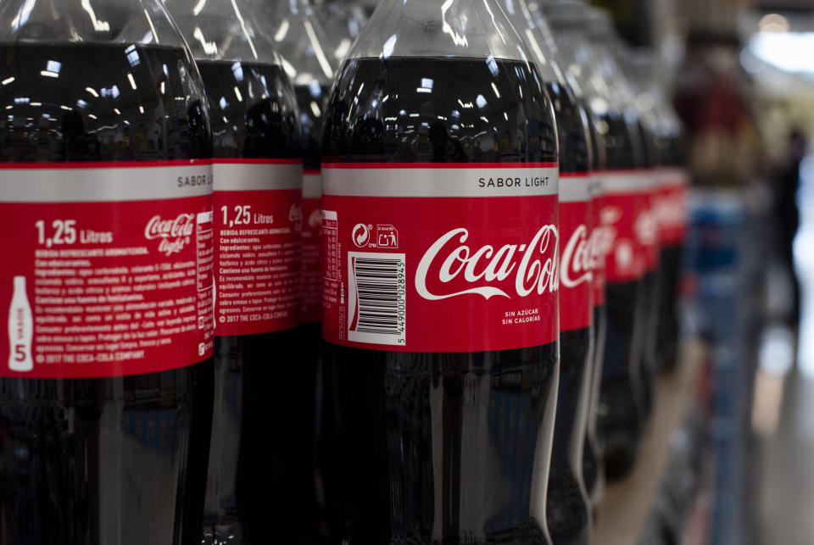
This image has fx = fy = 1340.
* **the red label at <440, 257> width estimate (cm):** 9
